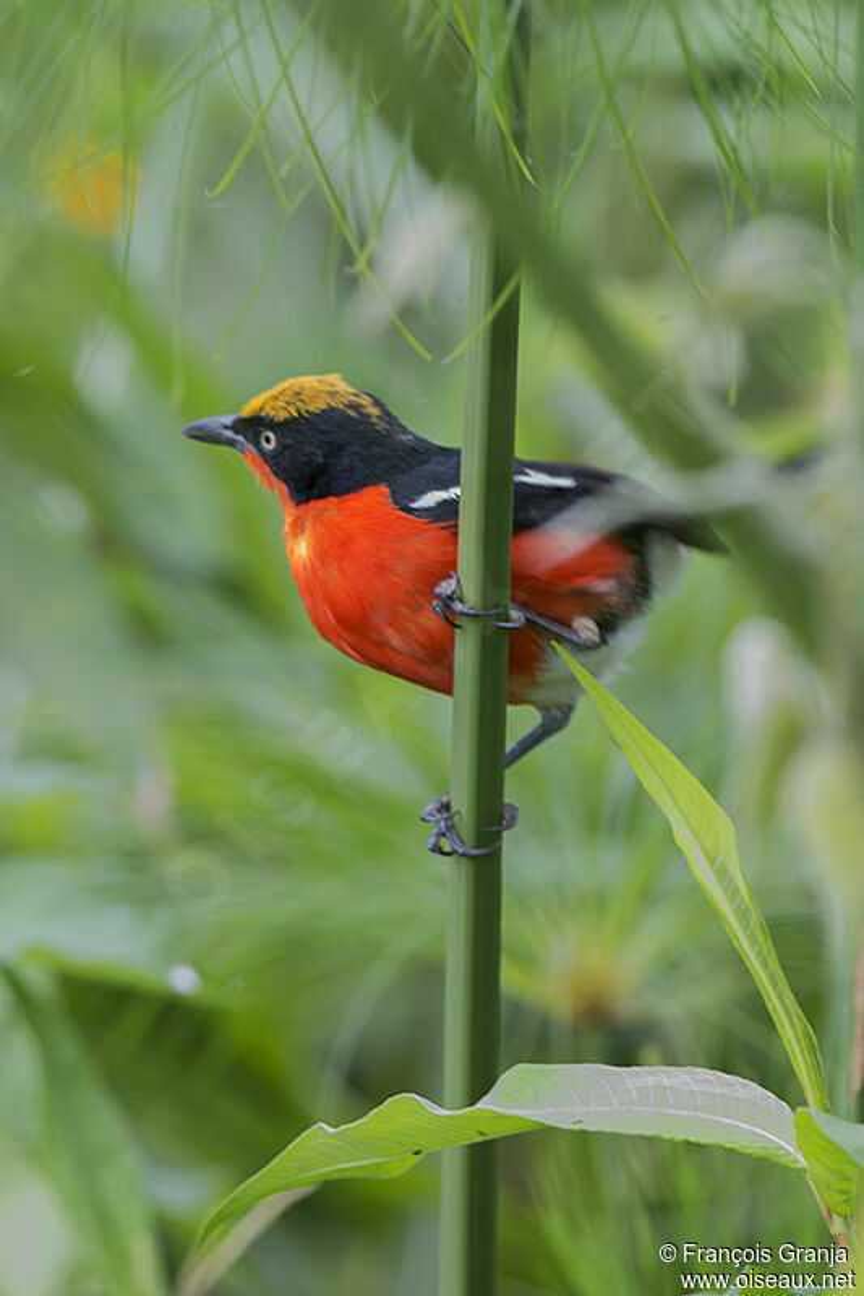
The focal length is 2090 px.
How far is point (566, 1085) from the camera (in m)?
0.536
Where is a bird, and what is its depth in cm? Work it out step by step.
Location: (412, 549)
Edge pixels: (183, 432), (631, 626)
Size in pixels = sqrt((631 - 183)^2 + (626 - 432)^2) = 488 px
Physical size: about 13.6 cm
Distance from the camera = focal length * physical size / size in pixels = 2090 * 13.6 / 488 = 58.2 cm
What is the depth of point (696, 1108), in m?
0.539
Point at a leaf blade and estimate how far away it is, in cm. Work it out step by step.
Location: (526, 1111)
Edge pixels: (219, 1204), (774, 1097)
Size in pixels = sqrt((774 - 219)^2 + (1204 - 1097)^2) = 565 px
Physical size: about 14.5 cm
Distance from the camera = focal length * physical size / size in pixels = 2090 * 14.5 / 565 = 53.6 cm
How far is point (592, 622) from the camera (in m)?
0.592
